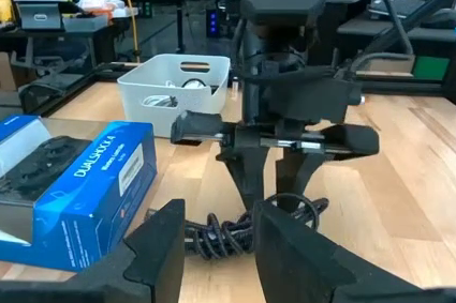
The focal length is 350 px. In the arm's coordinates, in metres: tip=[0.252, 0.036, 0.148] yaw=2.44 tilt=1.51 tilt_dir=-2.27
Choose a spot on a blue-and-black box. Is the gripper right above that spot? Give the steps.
Blue-and-black box: at (24, 190)
Spot straight below the gripper: below the picture
Gap right in the picture ≈ -0.155 m
Gap up in the picture ≈ 0.176 m
Picture right, in the arm's axes = (cos(yaw), sin(yaw)) = (cos(2.44), sin(2.44)) = (-0.764, 0.645)
Picture up, in the arm's axes = (-sin(yaw), cos(yaw)) = (-0.645, -0.764)
Move = gap right × picture right + gap up × picture up = -0.155 × (-0.764, 0.645) + 0.176 × (-0.645, -0.764) = (0.005, -0.234) m
Goal = tip + move = (0.252, 0.036) + (0.005, -0.234) = (0.257, -0.198) m
Distance to move = √(0.005² + (-0.234)²) = 0.234 m
Lined up (within 0.02 m)? 0.234 ≥ 0.02, so no
